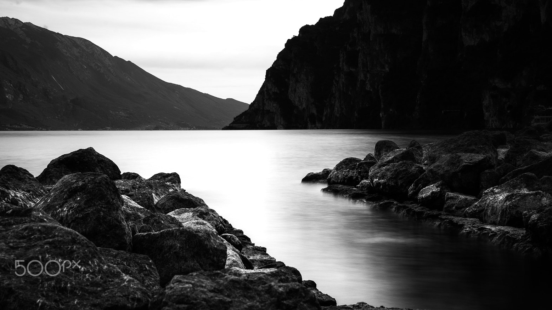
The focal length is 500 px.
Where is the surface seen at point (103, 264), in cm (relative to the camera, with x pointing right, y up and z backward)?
(-225, -143, -651)

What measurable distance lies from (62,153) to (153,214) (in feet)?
196

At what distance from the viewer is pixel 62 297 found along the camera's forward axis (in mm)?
5936

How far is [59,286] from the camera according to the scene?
19.7 ft

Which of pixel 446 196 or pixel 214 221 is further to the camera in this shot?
pixel 446 196

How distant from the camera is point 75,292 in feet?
19.7

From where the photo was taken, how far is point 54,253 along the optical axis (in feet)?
20.7

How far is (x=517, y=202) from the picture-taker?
14233 millimetres

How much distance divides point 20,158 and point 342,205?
141ft

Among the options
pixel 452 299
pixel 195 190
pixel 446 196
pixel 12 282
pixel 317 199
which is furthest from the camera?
pixel 195 190

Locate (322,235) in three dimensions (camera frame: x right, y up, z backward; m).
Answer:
(1.53, -2.64, -16.29)

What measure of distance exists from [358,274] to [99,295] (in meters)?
7.21

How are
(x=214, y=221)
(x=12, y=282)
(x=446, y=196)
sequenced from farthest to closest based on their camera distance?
1. (x=446, y=196)
2. (x=214, y=221)
3. (x=12, y=282)

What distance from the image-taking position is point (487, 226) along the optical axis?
14.7 meters

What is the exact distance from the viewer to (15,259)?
6.12 metres

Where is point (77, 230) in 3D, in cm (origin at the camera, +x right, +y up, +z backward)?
(-320, -122, -802)

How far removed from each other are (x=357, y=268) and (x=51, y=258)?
26.1 feet

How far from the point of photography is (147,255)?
308 inches

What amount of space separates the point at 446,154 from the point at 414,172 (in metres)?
2.24

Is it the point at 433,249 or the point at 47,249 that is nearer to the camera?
the point at 47,249

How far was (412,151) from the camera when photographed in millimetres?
25547

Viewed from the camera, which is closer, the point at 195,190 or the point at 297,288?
the point at 297,288

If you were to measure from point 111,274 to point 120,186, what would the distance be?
31.0 ft
